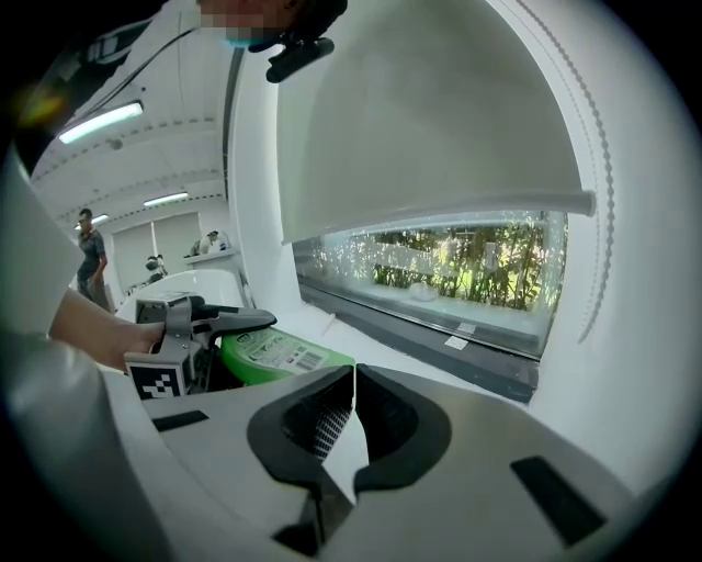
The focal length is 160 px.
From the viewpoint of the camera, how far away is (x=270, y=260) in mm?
668

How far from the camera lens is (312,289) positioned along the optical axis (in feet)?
2.870

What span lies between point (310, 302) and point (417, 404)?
783 millimetres

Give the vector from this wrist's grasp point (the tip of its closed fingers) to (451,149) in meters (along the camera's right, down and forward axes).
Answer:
(0.116, -0.199, 0.037)

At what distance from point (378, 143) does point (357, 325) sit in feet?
1.577

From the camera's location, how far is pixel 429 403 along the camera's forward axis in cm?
5.7

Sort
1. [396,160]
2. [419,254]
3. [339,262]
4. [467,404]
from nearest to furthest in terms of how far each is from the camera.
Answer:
[467,404]
[396,160]
[419,254]
[339,262]

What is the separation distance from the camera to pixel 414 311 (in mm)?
504

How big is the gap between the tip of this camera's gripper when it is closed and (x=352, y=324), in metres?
0.452

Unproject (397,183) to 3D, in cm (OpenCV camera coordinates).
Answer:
(6.0, -13.3, 21.0)

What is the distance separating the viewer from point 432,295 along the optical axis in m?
0.597

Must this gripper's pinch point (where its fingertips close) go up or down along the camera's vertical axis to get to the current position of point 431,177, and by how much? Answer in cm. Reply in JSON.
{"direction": "up", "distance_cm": 17.6}

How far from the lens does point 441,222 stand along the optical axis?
19.91 inches

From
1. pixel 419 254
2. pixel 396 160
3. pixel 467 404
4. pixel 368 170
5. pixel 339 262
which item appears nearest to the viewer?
pixel 467 404

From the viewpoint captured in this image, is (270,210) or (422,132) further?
(270,210)

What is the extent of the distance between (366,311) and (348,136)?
0.480 m

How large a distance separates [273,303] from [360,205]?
62.4 cm

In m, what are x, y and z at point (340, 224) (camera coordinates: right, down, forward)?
(-0.028, -0.113, 0.332)

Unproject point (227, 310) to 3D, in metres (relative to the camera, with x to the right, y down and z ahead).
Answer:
(-0.162, 0.039, 0.182)

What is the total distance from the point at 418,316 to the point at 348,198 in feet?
1.221

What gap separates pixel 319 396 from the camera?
0.069 metres

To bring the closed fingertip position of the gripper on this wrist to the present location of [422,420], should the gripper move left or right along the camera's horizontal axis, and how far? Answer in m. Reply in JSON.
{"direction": "right", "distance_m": 0.032}

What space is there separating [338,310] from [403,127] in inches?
21.65

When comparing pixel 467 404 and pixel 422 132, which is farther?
pixel 422 132

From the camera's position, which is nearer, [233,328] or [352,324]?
[233,328]

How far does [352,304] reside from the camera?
62.2 centimetres

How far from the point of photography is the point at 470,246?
1.493ft
